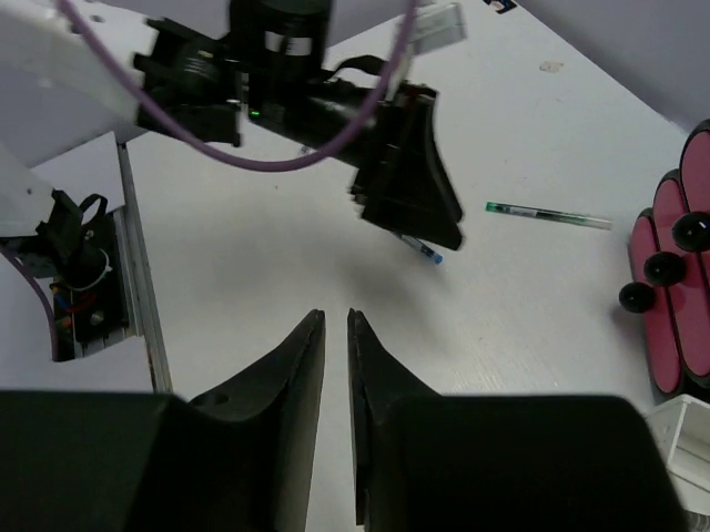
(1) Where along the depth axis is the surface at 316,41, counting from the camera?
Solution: Approx. 294 millimetres.
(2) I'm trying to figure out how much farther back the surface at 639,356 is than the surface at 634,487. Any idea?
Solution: Approx. 397 millimetres.
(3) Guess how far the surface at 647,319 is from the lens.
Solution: Approx. 423 millimetres.
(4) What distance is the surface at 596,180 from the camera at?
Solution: Approx. 530 millimetres.
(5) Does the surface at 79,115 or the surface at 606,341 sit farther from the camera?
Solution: The surface at 79,115.
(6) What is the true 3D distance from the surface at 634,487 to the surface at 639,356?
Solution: Approx. 481 millimetres.
